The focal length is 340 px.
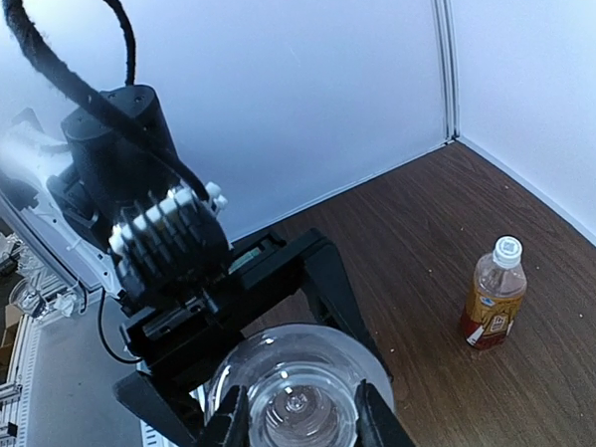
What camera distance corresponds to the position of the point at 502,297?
316 millimetres

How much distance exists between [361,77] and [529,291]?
510mm

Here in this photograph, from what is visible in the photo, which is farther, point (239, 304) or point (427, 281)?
point (427, 281)

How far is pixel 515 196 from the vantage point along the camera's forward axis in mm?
574

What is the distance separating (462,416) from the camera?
1.143ft

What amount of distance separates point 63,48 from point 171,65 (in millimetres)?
198

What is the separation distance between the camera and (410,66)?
0.66m

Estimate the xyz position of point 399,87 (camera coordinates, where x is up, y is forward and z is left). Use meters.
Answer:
(0.300, 0.682, -0.224)

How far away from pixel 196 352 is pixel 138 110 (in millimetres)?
134

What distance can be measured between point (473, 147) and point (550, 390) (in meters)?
0.57

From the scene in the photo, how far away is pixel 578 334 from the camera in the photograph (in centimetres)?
35.7

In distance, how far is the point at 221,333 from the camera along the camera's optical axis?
175 millimetres

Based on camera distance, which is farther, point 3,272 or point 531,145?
point 3,272

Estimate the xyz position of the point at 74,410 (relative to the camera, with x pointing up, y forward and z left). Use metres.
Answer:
(-0.362, 0.482, 0.431)

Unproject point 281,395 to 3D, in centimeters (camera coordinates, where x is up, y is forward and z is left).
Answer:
(-4.9, 8.8, 0.5)

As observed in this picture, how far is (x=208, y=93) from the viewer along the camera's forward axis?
1.831 ft

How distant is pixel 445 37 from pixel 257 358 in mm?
771

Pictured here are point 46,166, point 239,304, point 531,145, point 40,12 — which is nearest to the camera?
point 239,304

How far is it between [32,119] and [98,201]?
27.0cm

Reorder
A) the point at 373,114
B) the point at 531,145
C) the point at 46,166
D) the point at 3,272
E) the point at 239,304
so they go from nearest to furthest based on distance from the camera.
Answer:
the point at 239,304 < the point at 46,166 < the point at 531,145 < the point at 373,114 < the point at 3,272

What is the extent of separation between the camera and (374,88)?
2.178 ft

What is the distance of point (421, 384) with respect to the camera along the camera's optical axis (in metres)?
0.40

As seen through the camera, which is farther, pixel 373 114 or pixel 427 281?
pixel 373 114
